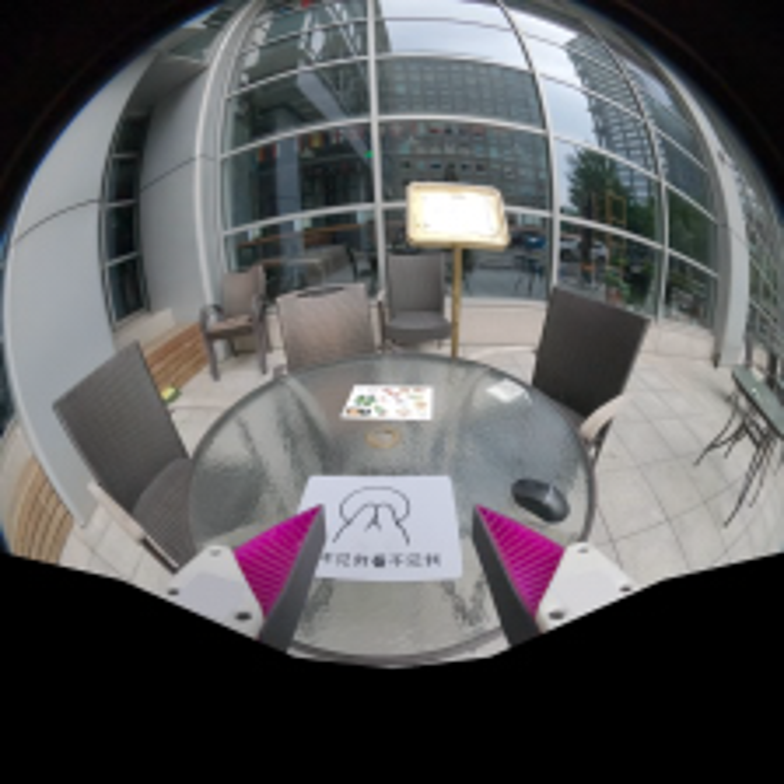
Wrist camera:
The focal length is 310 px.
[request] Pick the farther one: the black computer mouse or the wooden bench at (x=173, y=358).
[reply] The wooden bench.
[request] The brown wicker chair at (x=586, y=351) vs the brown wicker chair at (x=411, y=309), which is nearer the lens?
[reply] The brown wicker chair at (x=586, y=351).
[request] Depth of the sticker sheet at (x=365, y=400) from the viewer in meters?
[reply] 0.778 m.
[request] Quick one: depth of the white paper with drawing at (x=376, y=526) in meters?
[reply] 0.446 m.
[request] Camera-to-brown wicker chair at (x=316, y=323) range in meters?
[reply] 1.572 m.
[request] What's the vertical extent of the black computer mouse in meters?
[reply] 0.037 m.
